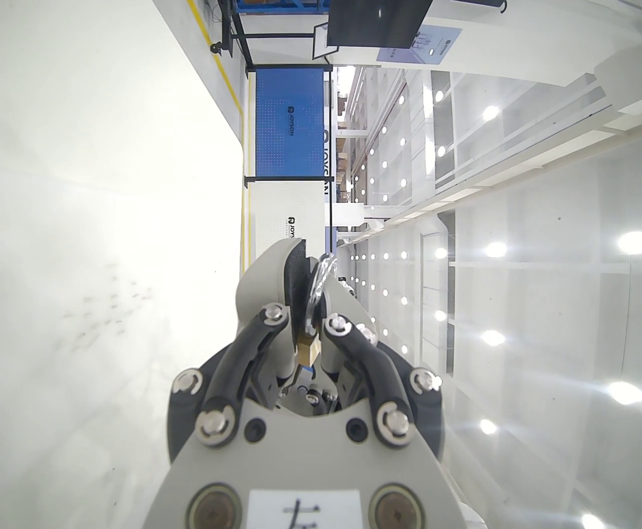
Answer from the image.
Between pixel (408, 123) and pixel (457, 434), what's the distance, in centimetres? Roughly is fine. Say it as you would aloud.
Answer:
Six hundred thirty-five centimetres
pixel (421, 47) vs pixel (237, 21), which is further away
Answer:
Pixel (421, 47)
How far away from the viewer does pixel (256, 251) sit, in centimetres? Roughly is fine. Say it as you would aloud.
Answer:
Three hundred fifteen centimetres
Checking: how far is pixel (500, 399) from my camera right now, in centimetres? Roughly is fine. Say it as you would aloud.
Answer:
Three hundred sixty-nine centimetres
